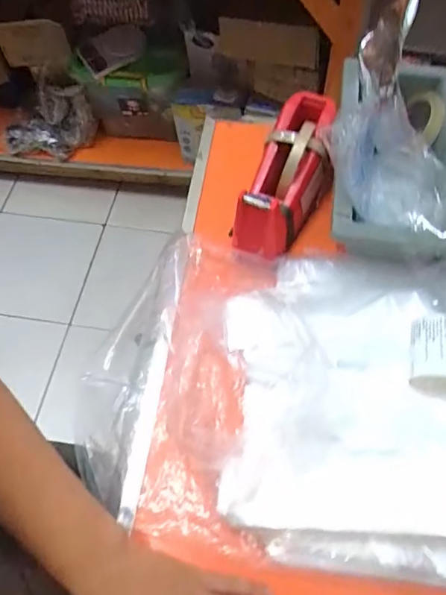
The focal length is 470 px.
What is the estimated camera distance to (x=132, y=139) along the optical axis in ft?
5.082

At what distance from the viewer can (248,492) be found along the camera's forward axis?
1.409 feet

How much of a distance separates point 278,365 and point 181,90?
3.767 feet

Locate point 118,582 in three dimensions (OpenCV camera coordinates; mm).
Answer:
(-81, 223, 367)

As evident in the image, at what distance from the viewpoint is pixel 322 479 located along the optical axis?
0.431 m

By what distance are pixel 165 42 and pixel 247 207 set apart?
1.016 metres

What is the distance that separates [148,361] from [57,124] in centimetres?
128.3

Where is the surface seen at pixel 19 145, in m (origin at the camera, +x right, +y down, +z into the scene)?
(-0.694, -0.519, 1.596)

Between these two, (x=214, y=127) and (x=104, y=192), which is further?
(x=104, y=192)

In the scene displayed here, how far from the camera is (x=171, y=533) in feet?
1.420

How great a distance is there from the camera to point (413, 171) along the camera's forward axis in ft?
1.657

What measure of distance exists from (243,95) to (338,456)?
1.140m

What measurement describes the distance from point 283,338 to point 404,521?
20.0 cm

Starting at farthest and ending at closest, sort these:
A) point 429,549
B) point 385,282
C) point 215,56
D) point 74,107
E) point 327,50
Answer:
point 74,107, point 215,56, point 327,50, point 385,282, point 429,549

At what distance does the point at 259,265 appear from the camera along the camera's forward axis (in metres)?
0.543

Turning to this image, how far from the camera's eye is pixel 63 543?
35.7 centimetres

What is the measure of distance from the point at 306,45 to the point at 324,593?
111.7 centimetres

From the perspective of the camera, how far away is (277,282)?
545 mm

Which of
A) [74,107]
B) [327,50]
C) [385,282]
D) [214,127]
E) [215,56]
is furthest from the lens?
[74,107]

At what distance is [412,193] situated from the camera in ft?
1.659

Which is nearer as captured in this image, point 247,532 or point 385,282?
point 247,532

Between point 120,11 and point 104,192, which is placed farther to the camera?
point 104,192

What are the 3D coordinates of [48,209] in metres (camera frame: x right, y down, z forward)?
(-0.633, -0.318, 1.704)
